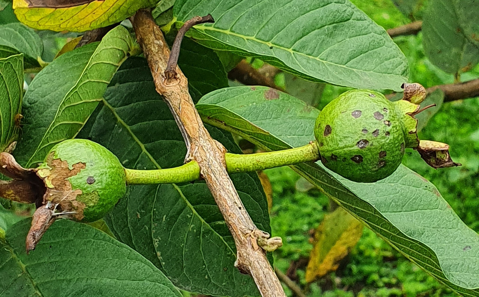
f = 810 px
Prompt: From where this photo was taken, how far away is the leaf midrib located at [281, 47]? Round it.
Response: 12 in, roughly.

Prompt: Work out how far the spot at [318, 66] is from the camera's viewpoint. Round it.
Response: 11 in or so.

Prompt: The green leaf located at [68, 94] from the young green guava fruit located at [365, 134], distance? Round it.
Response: Best guess: 4 in.

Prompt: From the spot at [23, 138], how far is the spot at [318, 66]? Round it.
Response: Estimated: 4 in.

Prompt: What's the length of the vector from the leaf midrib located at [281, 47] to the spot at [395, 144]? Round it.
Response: Approximately 3 in.

